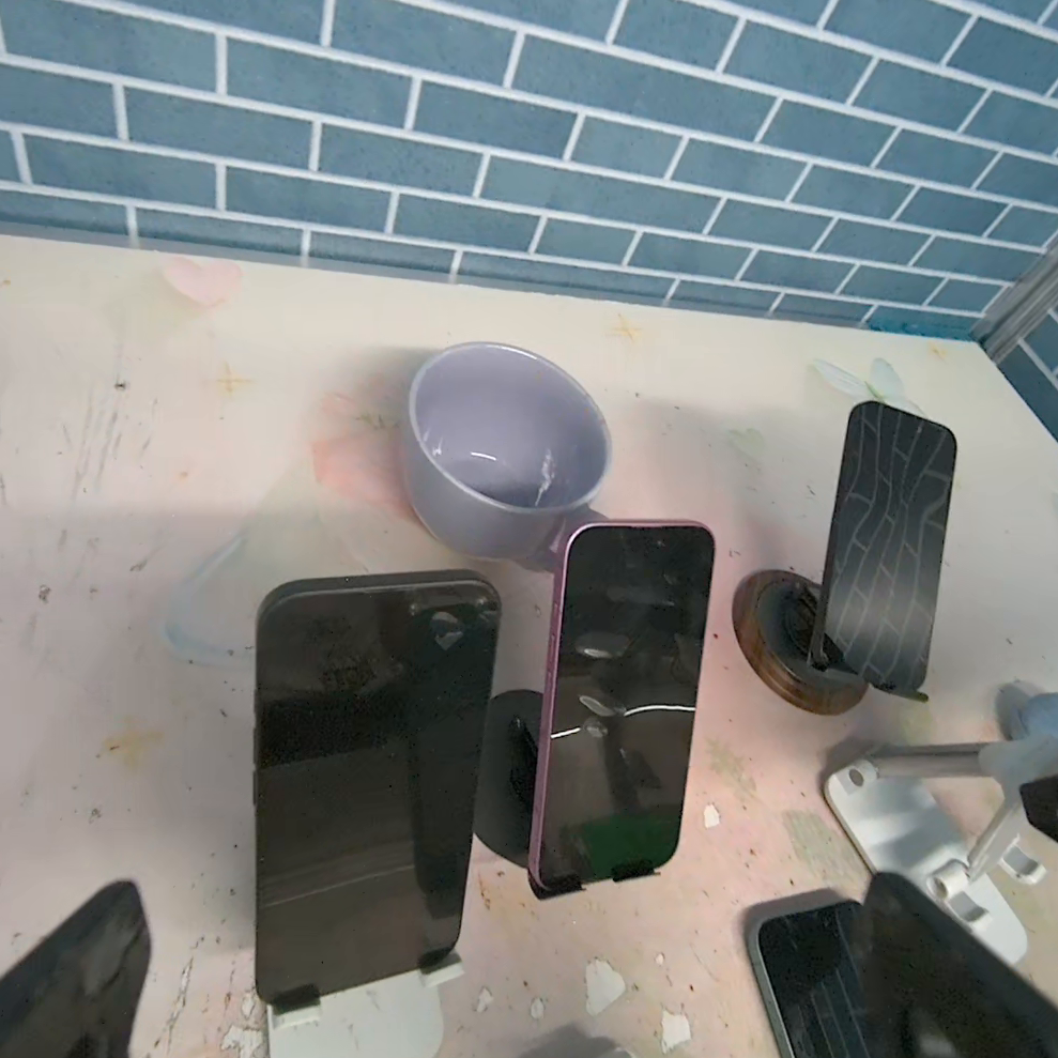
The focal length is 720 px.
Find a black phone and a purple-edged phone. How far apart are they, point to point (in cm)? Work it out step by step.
Black phone: pixel (378, 648), depth ~ 20.8 cm
Purple-edged phone: pixel (634, 568), depth ~ 28.7 cm
Offset across the image ~ 9.0 cm
Depth offset = 28.7 - 20.8 = 7.9 cm
Total distance = sqrt(offset across the image**2 + depth offset**2) = sqrt(9.0**2 + 7.9**2) = 12.0 cm
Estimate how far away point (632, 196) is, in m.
0.60
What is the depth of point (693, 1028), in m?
0.32
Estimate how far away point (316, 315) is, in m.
0.52
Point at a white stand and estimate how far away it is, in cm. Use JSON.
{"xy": [370, 1027], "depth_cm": 28.3}
